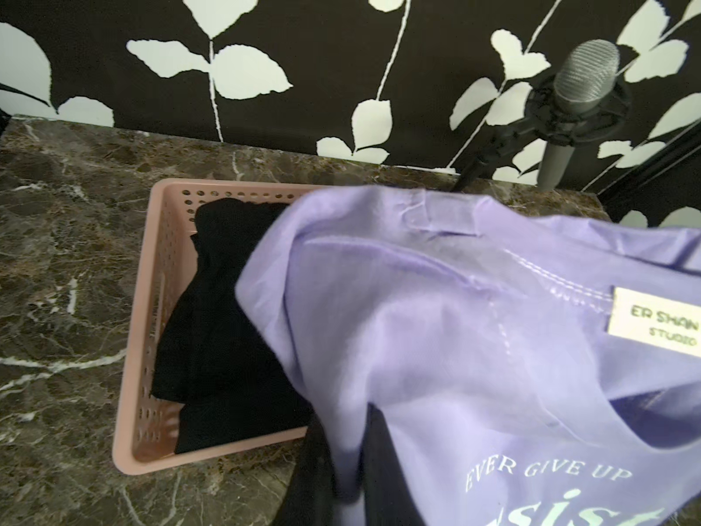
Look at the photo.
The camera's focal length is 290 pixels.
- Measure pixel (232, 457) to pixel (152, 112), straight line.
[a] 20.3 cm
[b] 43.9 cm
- [b] 43.9 cm
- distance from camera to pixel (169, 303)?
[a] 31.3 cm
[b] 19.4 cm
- [a] 31.3 cm
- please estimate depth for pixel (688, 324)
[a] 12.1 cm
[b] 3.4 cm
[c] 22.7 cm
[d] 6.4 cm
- [a] 12.1 cm
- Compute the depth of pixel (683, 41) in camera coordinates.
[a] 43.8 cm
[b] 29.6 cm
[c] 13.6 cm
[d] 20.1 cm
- [a] 43.8 cm
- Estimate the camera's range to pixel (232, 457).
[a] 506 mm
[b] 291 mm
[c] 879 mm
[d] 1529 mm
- [b] 291 mm
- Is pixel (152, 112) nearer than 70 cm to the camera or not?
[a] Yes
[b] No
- [a] Yes
